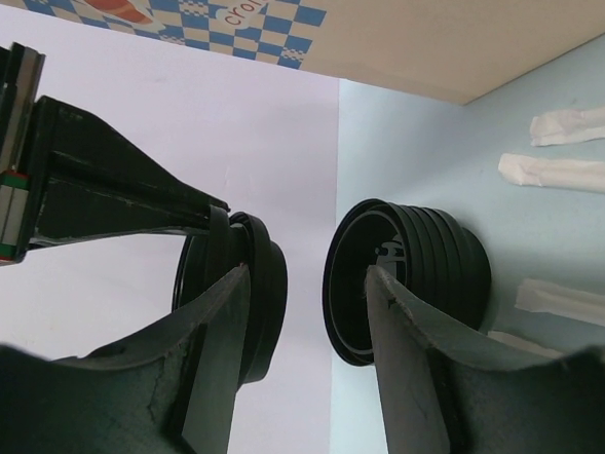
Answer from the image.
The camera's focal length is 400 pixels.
Assess if the point at (356, 433) is at a larger distance from the camera than the point at (8, 143). yep
Assess if the point at (246, 102) is at a larger distance from the camera than the point at (337, 289). yep
Assess if the point at (343, 20) is at a larger distance from the camera than the point at (193, 369). yep
How far from the camera would you say the point at (230, 71) is? Reply in plain English. Estimated at 46.6 centimeters.
How far are the point at (343, 20) and the point at (8, 143) from each other? Reply in plain English. Straight line: 13.0 centimeters.
